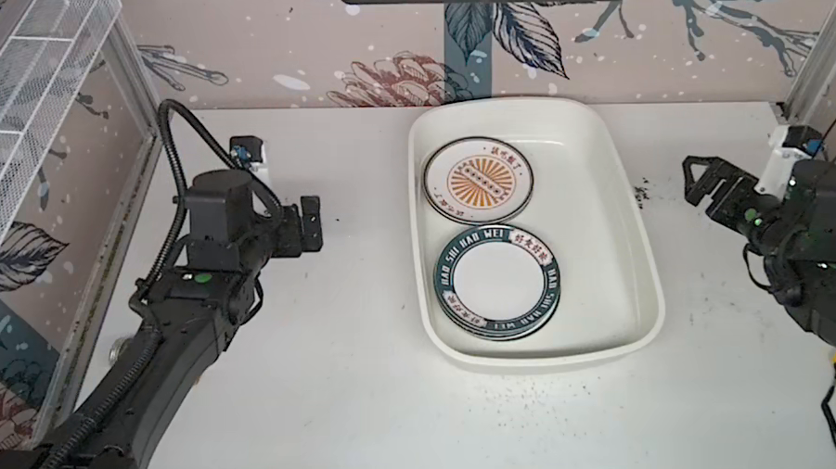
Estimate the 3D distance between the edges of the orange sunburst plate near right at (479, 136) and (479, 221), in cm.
15.9
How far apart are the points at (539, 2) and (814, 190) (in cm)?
57.1
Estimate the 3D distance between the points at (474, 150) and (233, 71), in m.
0.462
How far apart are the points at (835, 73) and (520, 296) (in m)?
0.696
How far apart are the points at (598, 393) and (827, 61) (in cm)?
71.9
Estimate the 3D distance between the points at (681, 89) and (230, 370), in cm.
90.7
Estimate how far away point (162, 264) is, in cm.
65.4
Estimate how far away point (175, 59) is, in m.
1.190
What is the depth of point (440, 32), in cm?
114.8
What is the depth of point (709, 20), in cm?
113.6
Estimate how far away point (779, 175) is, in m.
1.151
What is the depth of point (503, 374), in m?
0.915
